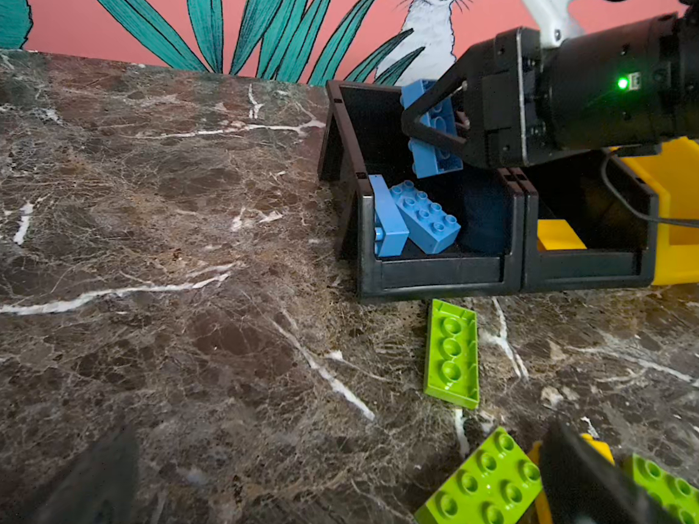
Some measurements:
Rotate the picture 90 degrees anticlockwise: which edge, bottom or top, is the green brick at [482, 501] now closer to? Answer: top
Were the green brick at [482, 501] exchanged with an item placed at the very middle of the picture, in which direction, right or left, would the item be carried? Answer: right
